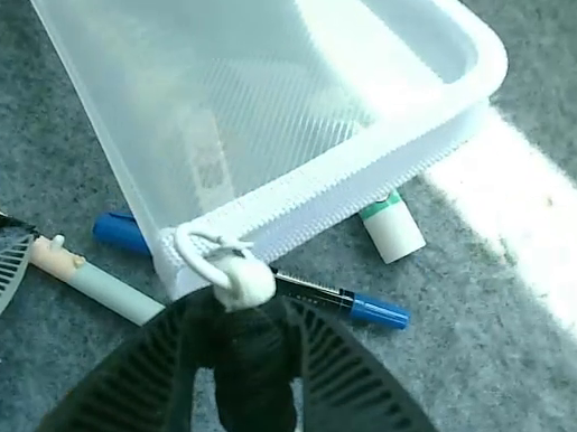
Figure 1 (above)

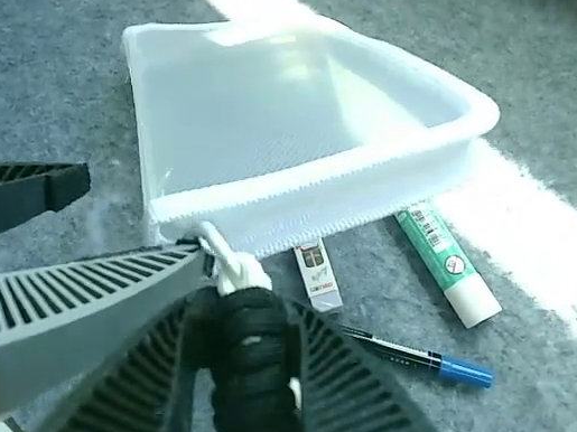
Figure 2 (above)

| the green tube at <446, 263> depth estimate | 25.7 centimetres |
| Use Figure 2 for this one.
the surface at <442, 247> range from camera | 26.0 centimetres |
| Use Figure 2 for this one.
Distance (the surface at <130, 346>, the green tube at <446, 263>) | 19.2 centimetres |
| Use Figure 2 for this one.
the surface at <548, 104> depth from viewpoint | 31.2 centimetres |
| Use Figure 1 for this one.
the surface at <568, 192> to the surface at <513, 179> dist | 2.7 centimetres |
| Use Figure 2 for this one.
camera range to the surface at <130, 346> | 10.1 centimetres |
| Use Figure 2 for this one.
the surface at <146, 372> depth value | 9.5 centimetres |
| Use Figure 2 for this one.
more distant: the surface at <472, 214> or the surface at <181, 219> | the surface at <472, 214> |
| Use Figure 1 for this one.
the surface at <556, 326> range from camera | 23.2 centimetres |
